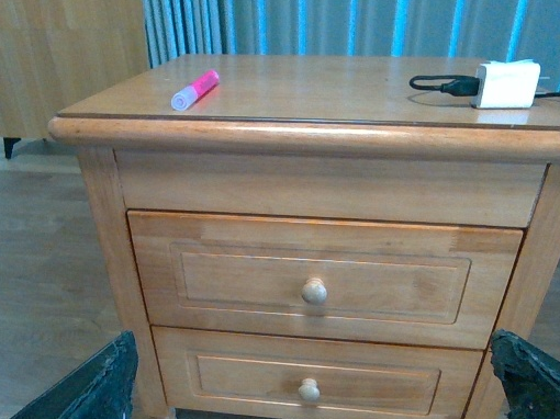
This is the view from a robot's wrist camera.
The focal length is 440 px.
Operator: Which way could the round knob at [315, 293] slide in the image and risk hitting the pink marker at [196, 90], right or left?
1) right
2) left
Robot: 2
Operator: To put the pink marker at [196, 90] on the opposite side of the white charger at [507, 82] in the camera's view, should it be moved right or left?
1) left
2) right
Robot: 2
Operator: If one arm comes in from the left edge of the photo and another from the right, which arm is nearer to the nightstand at [107, 250], right or left?
1) left
2) right
Robot: 1
Operator: Of the right or left border of the picture, which does the white charger at [507, 82] sit nearer to?
1) right
2) left
Robot: 1
Operator: If the arm must approach the round knob at [315, 293] from the side without crossing over the nightstand at [107, 250] in the image, should it come from the left or right?
1) right
2) left
Robot: 1
Operator: If you index the photo as a matrix with rows counted from the top, does the pink marker at [196, 90] sit in an earlier row than the round knob at [315, 293]?
1) yes
2) no
Robot: 1
